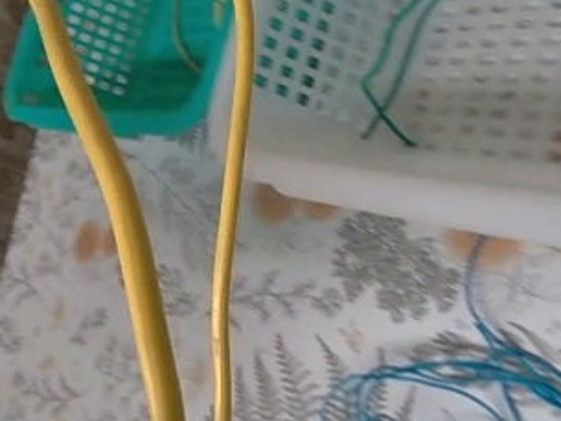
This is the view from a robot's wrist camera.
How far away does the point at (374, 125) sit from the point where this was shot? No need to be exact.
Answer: 16 inches
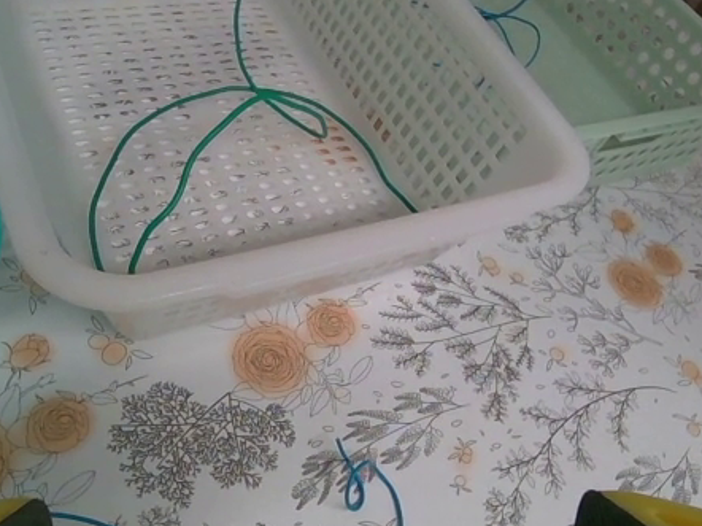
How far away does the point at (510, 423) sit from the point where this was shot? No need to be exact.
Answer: 13 inches
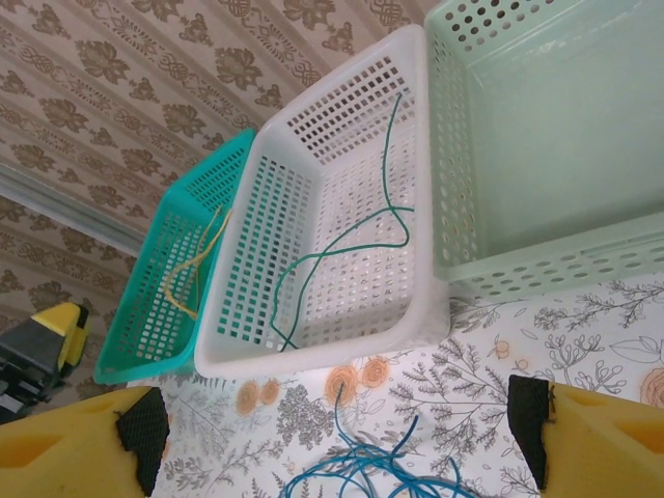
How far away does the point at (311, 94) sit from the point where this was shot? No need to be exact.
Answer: 20 inches
